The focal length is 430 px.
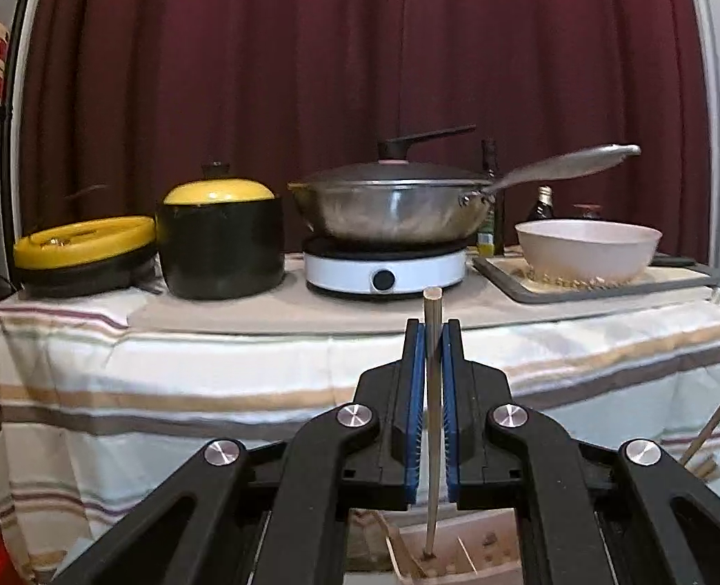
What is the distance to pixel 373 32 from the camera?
0.83m

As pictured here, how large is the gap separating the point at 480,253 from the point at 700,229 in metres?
0.58

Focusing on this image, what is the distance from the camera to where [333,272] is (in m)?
0.58

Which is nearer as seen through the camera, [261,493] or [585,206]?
[261,493]

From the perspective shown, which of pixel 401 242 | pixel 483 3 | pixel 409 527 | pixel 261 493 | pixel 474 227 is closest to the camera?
pixel 261 493

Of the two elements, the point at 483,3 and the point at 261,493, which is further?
the point at 483,3

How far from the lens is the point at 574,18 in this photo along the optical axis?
779 mm

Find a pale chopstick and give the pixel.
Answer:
(432, 403)

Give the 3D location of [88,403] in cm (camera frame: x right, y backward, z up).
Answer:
(-36.7, -47.2, -15.9)

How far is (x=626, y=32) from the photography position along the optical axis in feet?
2.49

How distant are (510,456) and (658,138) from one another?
1016mm

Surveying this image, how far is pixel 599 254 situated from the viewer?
0.50 m

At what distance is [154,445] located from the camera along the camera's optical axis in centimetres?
48.5

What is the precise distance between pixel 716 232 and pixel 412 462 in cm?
123.3

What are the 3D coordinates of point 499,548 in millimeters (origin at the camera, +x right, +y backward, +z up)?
(118, -338, -250)

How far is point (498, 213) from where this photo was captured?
830mm

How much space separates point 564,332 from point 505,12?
784 millimetres

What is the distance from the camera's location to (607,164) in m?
0.39
